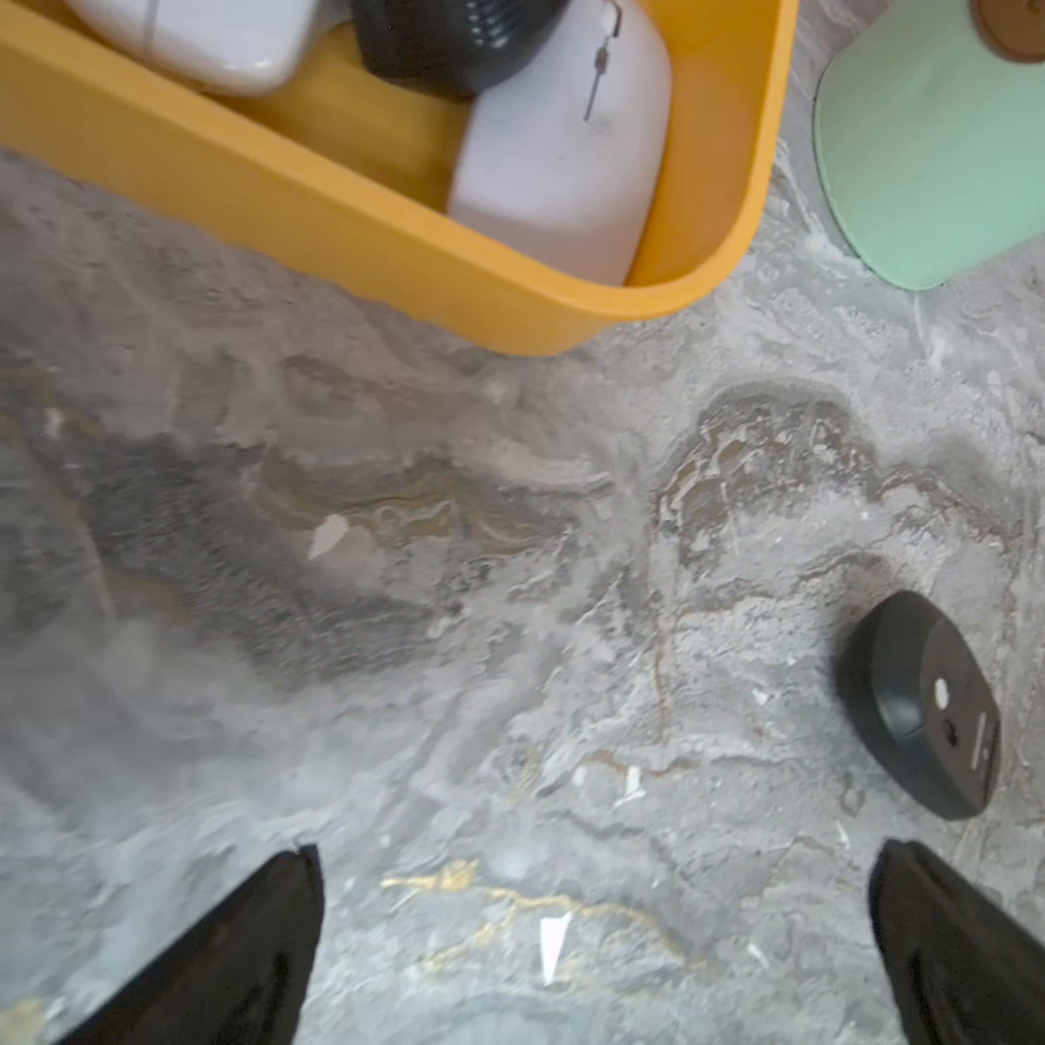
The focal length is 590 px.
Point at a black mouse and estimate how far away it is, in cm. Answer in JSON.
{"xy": [917, 694], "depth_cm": 20.6}
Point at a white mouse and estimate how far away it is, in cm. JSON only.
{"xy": [562, 146], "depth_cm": 15.8}
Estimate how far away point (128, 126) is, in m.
0.101
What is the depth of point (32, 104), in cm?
10.2
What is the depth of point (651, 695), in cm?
19.5
